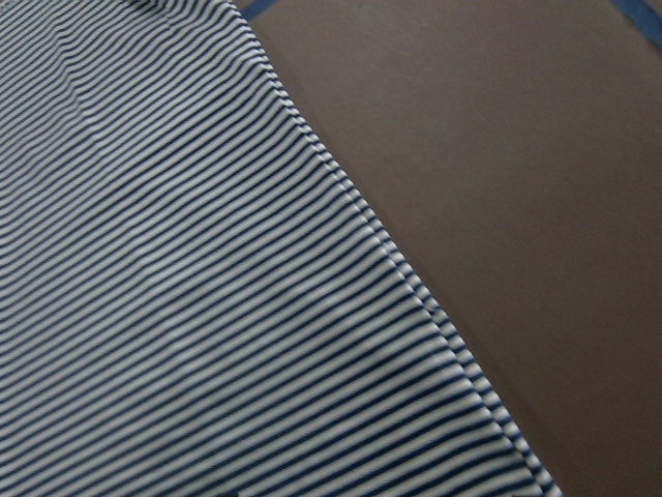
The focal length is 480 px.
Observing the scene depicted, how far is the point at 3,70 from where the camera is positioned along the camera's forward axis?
32.7 centimetres

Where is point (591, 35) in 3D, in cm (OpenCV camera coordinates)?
(11.5, -9.4, 21.2)

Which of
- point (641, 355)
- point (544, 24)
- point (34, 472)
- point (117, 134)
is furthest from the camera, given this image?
point (117, 134)

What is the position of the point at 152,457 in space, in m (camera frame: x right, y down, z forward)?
(-0.086, 0.101, 0.229)

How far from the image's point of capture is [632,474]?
0.17 m

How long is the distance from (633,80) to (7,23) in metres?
0.40

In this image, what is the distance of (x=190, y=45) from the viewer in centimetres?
27.8

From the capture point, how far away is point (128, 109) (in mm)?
286

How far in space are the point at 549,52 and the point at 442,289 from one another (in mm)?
118

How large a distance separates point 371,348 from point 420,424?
35mm

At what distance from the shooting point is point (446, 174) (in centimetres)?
21.7

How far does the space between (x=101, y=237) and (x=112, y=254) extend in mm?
13

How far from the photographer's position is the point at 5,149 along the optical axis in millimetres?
310

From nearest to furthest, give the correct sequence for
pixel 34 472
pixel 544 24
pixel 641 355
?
pixel 641 355
pixel 544 24
pixel 34 472

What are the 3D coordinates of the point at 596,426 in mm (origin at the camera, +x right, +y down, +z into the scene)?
(99, 67, 178)

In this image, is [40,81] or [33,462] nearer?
[33,462]

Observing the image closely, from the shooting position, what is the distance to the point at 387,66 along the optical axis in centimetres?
23.8

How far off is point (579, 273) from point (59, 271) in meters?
0.27

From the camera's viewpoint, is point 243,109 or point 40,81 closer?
point 243,109

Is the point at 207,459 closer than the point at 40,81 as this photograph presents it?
Yes

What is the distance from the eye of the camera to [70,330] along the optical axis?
262 mm

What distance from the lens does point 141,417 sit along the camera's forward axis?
0.24 metres

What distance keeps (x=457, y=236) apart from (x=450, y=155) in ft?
0.12
